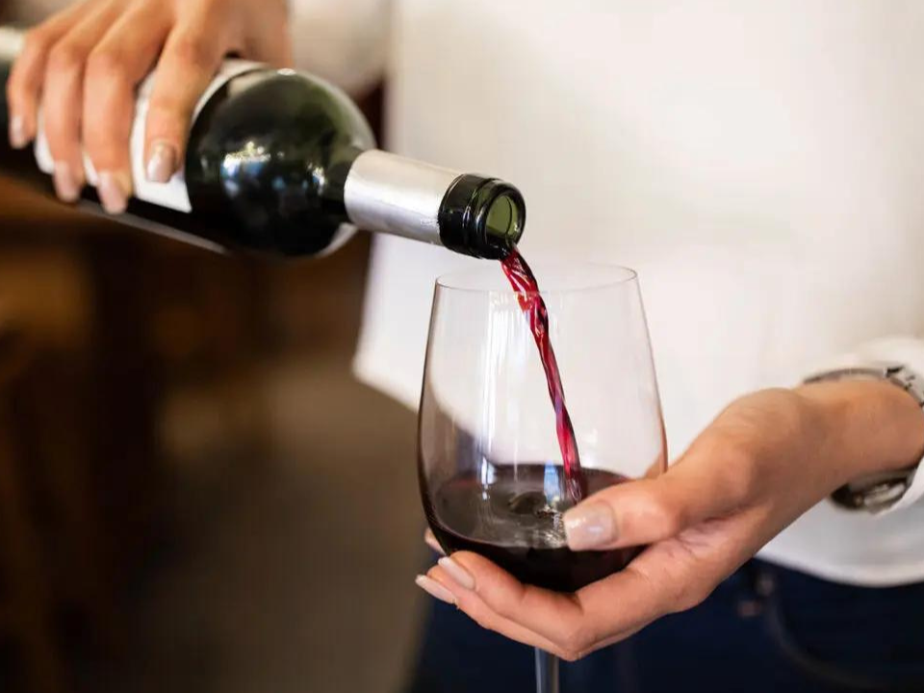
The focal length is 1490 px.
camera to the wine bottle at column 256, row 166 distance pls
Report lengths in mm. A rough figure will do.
625 mm
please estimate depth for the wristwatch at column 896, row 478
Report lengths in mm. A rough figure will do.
590 mm
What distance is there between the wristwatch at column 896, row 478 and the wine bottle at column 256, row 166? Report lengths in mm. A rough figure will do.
291 mm
